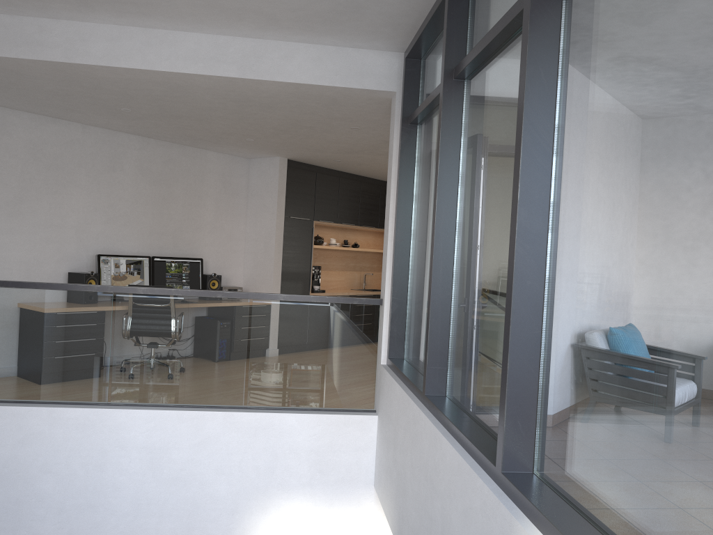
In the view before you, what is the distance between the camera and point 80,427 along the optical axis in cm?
453

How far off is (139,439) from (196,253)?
3.79 meters

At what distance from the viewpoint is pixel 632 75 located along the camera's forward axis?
5.81ft

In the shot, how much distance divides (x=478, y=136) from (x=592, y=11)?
1183 millimetres

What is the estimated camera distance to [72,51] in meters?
4.45

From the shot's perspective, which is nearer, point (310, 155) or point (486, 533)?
point (486, 533)

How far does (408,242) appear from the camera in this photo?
15.5 feet

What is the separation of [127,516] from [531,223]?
152 inches

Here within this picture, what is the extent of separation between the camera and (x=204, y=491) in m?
4.64

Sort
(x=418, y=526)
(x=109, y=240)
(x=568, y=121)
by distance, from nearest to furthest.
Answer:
1. (x=568, y=121)
2. (x=418, y=526)
3. (x=109, y=240)

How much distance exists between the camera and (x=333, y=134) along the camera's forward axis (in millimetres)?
6579

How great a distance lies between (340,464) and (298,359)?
0.87 m

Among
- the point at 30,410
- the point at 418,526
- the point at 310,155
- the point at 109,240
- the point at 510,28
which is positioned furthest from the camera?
the point at 310,155

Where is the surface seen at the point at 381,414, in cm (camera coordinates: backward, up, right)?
(-461, -109, 19)

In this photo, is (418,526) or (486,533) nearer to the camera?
(486,533)

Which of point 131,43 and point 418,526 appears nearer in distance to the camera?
point 418,526

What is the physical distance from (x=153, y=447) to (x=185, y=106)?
3005 millimetres

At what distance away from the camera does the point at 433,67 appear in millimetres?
4288

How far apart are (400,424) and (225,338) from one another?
158 cm

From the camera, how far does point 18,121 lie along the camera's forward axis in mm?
6237

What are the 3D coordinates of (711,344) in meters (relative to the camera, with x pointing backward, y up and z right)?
(-1.39, -0.17, 0.80)

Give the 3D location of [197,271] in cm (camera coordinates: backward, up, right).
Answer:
(-787, -5, -203)

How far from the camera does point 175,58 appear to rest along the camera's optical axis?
14.9 ft
